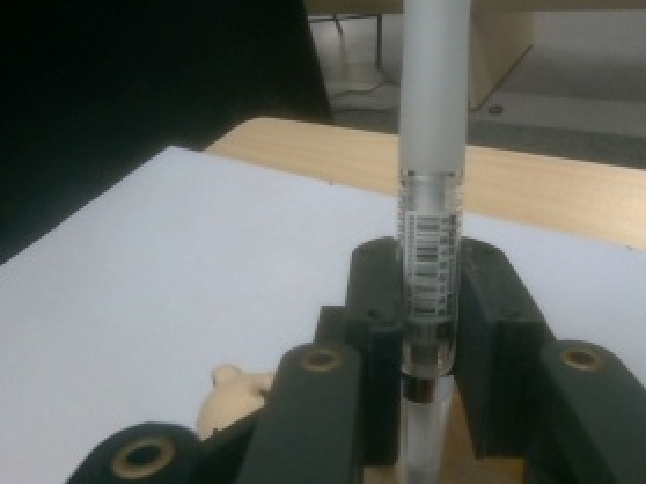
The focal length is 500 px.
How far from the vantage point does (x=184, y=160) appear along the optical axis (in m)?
0.455

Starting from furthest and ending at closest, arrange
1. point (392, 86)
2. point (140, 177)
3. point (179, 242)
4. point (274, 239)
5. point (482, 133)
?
point (392, 86) > point (482, 133) > point (140, 177) > point (179, 242) > point (274, 239)

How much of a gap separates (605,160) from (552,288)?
133.4cm

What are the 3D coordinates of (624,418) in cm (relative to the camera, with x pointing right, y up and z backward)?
(3.5, -2.1, -5.5)

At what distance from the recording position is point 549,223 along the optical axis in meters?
0.299

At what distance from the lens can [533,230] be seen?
0.271m

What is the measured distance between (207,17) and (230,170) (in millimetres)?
765

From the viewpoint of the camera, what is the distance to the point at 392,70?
84.05 inches

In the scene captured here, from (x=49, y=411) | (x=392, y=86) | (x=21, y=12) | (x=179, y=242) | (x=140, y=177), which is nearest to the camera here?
(x=49, y=411)

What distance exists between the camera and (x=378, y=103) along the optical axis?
1942 mm

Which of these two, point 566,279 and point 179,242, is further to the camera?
point 179,242

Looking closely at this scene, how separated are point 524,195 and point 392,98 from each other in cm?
170.9

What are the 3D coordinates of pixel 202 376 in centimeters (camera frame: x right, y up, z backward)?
(-6.0, -6.8, -26.1)

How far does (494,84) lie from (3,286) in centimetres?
174.5

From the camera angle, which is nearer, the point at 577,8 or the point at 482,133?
the point at 577,8

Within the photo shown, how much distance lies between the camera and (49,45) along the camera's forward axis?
84.7cm

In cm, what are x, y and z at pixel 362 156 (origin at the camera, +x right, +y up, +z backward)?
(3.4, 7.1, -41.8)

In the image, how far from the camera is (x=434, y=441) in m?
0.093

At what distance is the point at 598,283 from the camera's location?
23.2 centimetres

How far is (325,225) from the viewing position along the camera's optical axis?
32.8cm

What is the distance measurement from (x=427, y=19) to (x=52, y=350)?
12.06 inches

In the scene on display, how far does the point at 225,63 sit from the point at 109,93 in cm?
26.9

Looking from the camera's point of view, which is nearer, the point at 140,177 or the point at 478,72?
the point at 140,177
